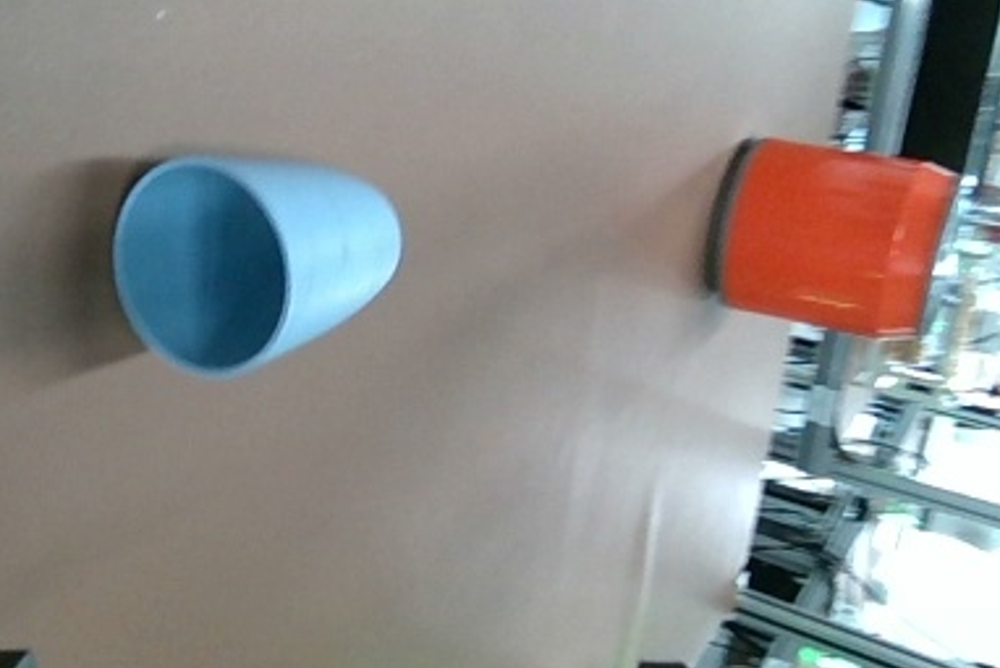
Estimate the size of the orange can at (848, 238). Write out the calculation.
Physical span ≈ 20.0 cm
Endpoints: (714, 210), (937, 258)
Span in pixels = √((937 - 714)² + (258 - 210)²) = 228 px
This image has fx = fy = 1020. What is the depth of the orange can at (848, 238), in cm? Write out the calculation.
Depth = focal length · physical span / span in pixels = 1020 · 20.0 / 228 = 89.5 cm
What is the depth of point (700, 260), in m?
0.991
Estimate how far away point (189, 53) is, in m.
0.380
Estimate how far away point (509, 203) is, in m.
0.625
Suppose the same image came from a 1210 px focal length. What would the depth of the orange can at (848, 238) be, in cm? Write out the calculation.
Depth = focal length · physical span / span in pixels = 1210 · 20.0 / 228 = 106.1 cm
